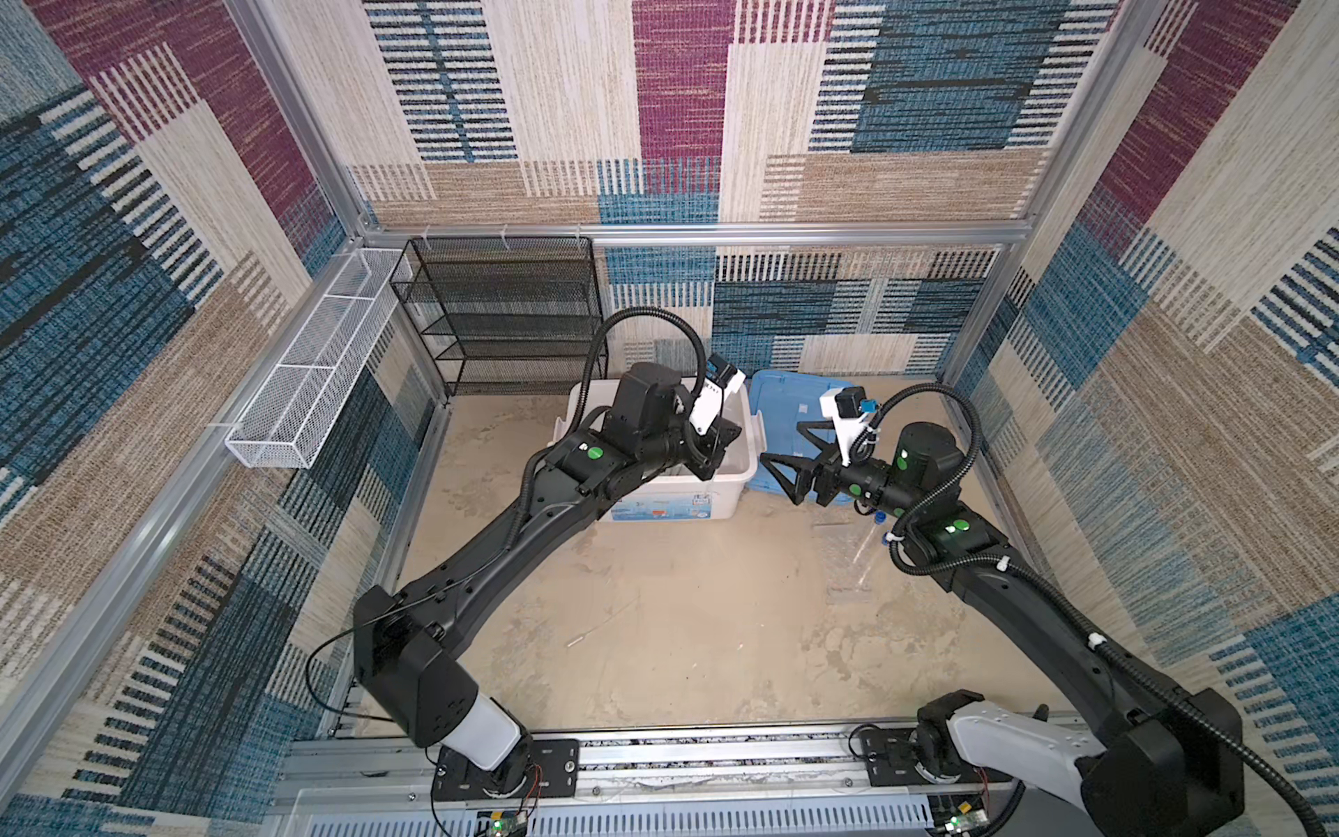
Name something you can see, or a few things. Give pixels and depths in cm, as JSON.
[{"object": "clear glass stirring rod", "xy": [580, 638], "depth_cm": 86.1}, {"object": "black wire shelf rack", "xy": [489, 312], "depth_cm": 111.7}]
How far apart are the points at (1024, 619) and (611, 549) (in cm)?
63.9
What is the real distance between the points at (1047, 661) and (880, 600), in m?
0.42
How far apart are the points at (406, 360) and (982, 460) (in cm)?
126.6
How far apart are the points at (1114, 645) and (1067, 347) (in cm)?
63.1
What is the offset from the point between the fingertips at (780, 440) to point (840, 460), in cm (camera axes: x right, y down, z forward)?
5.6, 2.3, -8.6
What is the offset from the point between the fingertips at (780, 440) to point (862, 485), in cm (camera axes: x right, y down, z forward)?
8.2, 5.5, -9.0
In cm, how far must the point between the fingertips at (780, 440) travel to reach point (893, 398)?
16.9
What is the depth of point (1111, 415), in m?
0.81
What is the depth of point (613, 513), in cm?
95.7
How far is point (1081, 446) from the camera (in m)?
0.88
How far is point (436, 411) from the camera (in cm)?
125.5
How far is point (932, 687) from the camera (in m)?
0.81
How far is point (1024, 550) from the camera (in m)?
1.01
